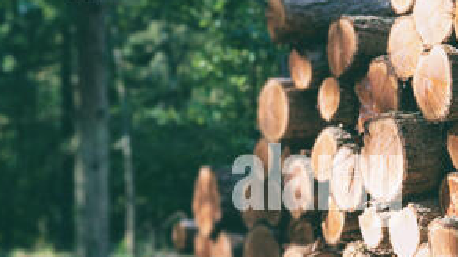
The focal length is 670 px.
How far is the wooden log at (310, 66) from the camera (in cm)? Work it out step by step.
Edges: (304, 49), (304, 89)
Real size ≈ 22.6 cm
Size in the image = 89 - 49 = 40 px
Depth = focal length · real size / size in the image = 670 · 22.6 / 40 = 378.6 cm
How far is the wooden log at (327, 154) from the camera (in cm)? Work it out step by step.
Edges: (346, 130), (315, 179)
Real size ≈ 30.7 cm
Size in the image = √((346 - 315)² + (179 - 130)²) = 58 px
Depth = focal length · real size / size in the image = 670 · 30.7 / 58 = 354.6 cm
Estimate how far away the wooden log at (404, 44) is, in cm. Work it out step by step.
Edges: (410, 15), (403, 81)
Real size ≈ 31.7 cm
Size in the image = √((410 - 403)² + (81 - 15)²) = 66 px
Depth = focal length · real size / size in the image = 670 · 31.7 / 66 = 321.8 cm
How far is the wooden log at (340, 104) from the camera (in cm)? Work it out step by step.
Edges: (332, 77), (333, 124)
Real size ≈ 25.2 cm
Size in the image = √((333 - 332)² + (124 - 77)²) = 47 px
Depth = focal length · real size / size in the image = 670 · 25.2 / 47 = 359.2 cm
